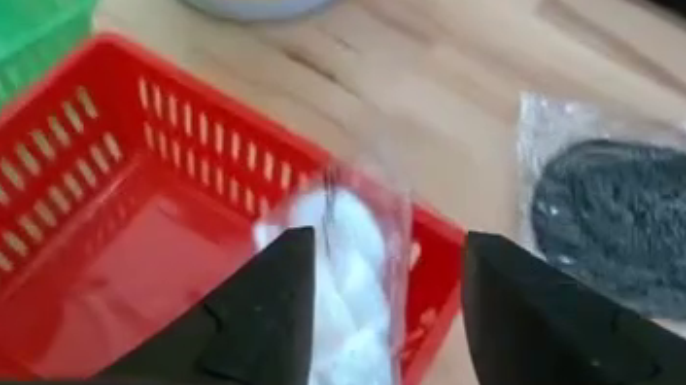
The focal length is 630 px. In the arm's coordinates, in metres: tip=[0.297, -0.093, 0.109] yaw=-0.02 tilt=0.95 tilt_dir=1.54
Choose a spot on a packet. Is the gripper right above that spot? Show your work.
Packet: at (385, 315)
Going straight down, the gripper lands at: (367, 336)
Offset right in the image ≈ 0.005 m
Offset up in the image ≈ 0.005 m
Image right, in the arm's axes = (cos(yaw), sin(yaw)) = (cos(-0.02), sin(-0.02)) = (1.000, -0.020)
Image up, in the arm's axes = (-sin(yaw), cos(yaw)) = (0.020, 1.000)
Move = offset right * image right + offset up * image up = 0.005 * (1.000, -0.020) + 0.005 * (0.020, 1.000) = (0.005, 0.005) m
New position = tip + move = (0.297, -0.093) + (0.005, 0.005) = (0.302, -0.088) m
Length of the move = sqrt(0.005^2 + 0.005^2) = 0.007 m
Lined up (within 0.02 m)? 0.007 < 0.02, so yes
